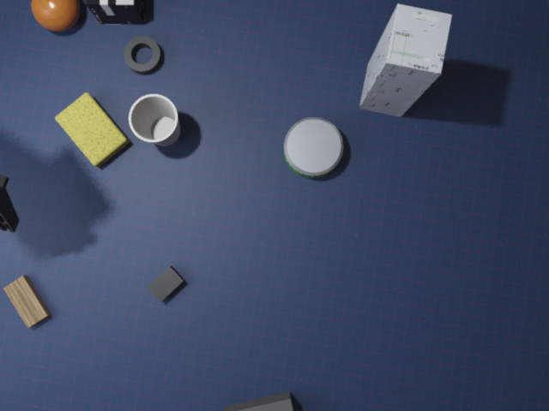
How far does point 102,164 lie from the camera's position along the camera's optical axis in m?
0.86

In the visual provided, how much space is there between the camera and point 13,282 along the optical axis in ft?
2.75

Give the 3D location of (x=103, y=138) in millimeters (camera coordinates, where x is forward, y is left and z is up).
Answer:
(845, 247, 97)

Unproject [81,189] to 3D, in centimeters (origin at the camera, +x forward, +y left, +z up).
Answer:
(86.7, 28.5, 2.3)

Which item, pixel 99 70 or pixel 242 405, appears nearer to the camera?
pixel 242 405

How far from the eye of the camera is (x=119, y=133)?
33.29 inches

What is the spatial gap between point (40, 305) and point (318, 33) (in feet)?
1.87

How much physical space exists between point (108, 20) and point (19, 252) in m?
0.37

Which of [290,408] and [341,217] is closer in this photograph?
[290,408]

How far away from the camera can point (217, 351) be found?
0.85m

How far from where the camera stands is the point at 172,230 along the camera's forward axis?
86.2 centimetres

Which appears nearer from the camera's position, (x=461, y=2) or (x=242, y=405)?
(x=242, y=405)

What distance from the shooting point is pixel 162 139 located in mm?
788

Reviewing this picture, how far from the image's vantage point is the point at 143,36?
2.839ft

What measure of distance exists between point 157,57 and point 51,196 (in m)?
0.26

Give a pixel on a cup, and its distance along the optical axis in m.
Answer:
(154, 120), 0.869 m

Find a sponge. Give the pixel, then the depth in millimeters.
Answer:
(93, 130), 846 millimeters

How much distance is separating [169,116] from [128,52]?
112 millimetres

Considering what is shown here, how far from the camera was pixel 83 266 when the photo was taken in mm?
858
